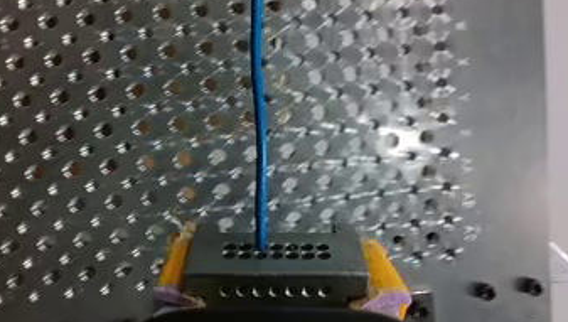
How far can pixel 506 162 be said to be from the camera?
0.299 m

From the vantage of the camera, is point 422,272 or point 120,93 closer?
point 120,93

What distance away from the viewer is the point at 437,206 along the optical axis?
0.298m

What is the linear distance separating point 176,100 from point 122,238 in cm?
8.4

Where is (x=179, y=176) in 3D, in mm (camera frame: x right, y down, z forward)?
(-59, 9, 282)

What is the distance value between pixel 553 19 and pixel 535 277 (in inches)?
5.96

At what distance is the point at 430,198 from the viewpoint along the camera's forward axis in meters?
0.297

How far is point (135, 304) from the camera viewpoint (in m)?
0.287

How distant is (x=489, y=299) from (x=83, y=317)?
0.239 metres

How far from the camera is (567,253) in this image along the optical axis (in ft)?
1.057

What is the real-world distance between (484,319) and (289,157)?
15.4 cm

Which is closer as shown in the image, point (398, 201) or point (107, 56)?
point (107, 56)

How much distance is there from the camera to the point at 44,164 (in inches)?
10.81

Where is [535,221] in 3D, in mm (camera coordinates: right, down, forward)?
(148, 36, 304)

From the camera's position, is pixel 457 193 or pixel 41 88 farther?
pixel 457 193

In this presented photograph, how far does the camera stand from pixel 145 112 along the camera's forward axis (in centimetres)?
27.7

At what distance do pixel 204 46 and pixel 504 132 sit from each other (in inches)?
6.98

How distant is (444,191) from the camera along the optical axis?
0.976 feet

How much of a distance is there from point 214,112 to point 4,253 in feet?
0.462

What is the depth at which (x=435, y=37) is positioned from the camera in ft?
0.947

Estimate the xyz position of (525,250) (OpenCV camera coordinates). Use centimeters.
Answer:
(14.3, 5.3, 30.5)
